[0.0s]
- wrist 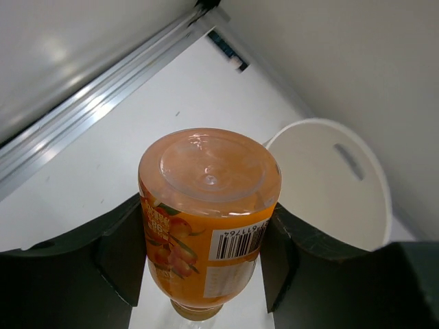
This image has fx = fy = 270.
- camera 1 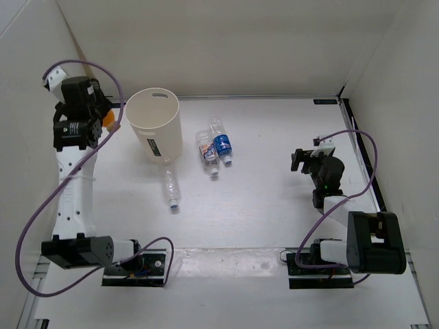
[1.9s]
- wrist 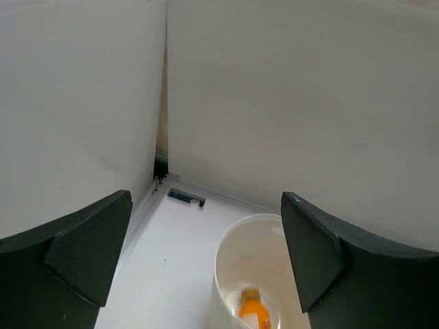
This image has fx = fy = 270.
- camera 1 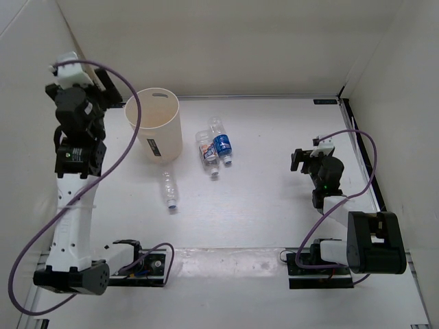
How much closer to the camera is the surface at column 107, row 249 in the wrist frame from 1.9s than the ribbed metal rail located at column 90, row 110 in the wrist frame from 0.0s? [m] 0.36m.
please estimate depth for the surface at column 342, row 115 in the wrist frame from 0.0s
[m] Approx. 0.60m.
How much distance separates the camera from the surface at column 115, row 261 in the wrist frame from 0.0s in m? Approx. 0.09m.
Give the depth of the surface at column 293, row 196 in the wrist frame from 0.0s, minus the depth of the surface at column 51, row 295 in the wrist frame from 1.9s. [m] 0.37m.
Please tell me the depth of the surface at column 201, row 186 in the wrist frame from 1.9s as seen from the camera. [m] Approx. 0.80m.
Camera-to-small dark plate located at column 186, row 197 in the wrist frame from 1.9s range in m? Approx. 0.76m.
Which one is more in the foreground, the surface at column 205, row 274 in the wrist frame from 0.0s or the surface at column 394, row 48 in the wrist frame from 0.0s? The surface at column 205, row 274 in the wrist frame from 0.0s.
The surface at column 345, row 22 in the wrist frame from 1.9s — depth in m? Approx. 0.43m.
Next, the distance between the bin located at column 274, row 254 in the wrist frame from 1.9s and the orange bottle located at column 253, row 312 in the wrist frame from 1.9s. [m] Approx. 0.12m.
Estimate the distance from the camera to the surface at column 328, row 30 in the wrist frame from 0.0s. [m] Approx. 0.49m.
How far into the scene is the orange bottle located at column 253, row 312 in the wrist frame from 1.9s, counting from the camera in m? Approx. 0.51m.
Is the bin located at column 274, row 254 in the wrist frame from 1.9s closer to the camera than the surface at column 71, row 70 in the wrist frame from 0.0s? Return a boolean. False
